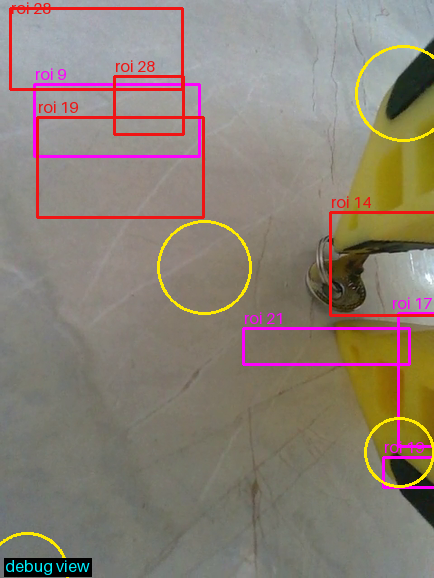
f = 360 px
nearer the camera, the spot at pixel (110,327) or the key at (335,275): The spot at pixel (110,327)
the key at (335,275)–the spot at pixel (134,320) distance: 5.4 cm
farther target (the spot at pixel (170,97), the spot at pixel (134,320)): The spot at pixel (170,97)
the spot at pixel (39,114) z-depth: 7.0 cm
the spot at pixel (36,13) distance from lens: 7.7 cm
